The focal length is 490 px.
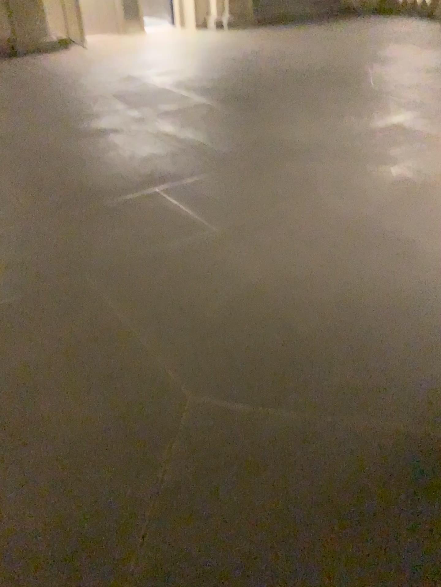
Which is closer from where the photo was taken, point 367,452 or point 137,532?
point 137,532

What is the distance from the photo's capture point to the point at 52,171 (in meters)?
3.59

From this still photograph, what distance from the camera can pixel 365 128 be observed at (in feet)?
13.8

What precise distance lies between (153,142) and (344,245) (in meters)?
2.17

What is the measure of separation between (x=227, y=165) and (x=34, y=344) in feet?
6.88

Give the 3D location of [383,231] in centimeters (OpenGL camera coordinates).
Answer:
(89, 30, -267)

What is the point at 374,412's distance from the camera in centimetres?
163

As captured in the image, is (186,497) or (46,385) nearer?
(186,497)

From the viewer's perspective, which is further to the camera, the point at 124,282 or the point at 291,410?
the point at 124,282

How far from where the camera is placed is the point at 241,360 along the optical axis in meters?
1.86

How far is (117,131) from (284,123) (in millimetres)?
1504

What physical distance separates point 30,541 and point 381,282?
1734 mm

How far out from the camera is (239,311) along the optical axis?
6.95ft

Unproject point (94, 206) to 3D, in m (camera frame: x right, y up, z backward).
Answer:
(-0.78, 0.51, -3.06)

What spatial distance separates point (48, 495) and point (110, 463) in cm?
19

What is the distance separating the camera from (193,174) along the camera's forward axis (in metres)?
3.44

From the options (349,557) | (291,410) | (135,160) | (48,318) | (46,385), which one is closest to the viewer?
(349,557)

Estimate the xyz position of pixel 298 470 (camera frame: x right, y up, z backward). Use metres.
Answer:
(0.24, -0.54, -1.46)

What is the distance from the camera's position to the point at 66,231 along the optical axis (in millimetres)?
2795

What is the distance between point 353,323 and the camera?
203 cm

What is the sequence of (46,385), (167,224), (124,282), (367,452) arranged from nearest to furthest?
1. (367,452)
2. (46,385)
3. (124,282)
4. (167,224)

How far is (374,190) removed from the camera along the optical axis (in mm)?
3123

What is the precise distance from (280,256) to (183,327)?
715mm
